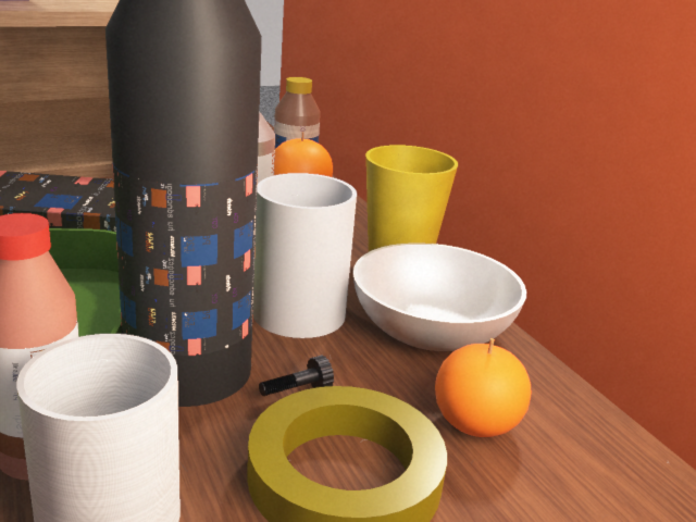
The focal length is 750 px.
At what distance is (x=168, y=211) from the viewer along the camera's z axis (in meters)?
0.432

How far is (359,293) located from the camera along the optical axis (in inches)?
22.35

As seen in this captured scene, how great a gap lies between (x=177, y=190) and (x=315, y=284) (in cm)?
16.5

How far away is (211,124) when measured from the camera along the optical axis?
1.363 feet

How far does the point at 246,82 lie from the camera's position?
42.2 centimetres

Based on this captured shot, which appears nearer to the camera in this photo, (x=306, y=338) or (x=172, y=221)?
(x=172, y=221)

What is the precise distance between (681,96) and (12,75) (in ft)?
2.846

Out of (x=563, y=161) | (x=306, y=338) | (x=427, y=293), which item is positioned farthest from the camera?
(x=563, y=161)

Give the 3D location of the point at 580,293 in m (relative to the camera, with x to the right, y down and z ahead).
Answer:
(0.303, 0.042, 0.973)

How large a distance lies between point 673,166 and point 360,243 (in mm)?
359

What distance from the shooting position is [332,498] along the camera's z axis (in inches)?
15.48

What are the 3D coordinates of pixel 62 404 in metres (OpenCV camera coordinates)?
(-0.150, 0.075, 0.392)

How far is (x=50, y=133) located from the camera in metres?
0.946

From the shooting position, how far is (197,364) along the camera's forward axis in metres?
0.479

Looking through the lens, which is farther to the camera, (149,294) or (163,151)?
(149,294)

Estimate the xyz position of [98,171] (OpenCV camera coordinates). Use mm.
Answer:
(-286, -103, 857)

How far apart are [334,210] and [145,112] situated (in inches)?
6.81

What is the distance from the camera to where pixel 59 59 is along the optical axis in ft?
3.518

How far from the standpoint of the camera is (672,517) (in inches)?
17.17

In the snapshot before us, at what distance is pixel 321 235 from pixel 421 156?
0.197 m

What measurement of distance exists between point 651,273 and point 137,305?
2.044 ft

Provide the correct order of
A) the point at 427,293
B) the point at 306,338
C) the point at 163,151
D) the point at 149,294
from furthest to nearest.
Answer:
1. the point at 427,293
2. the point at 306,338
3. the point at 149,294
4. the point at 163,151
